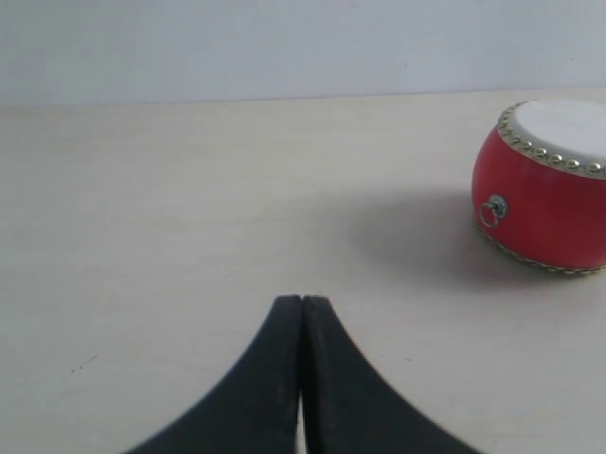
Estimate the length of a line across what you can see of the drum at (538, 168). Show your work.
Physical span ≈ 13.4 cm
Edge pixels: (538, 100), (538, 265)
Apparent span = 265 - 100 = 165 px
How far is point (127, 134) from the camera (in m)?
0.565
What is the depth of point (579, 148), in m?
0.319
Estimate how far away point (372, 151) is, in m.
0.531
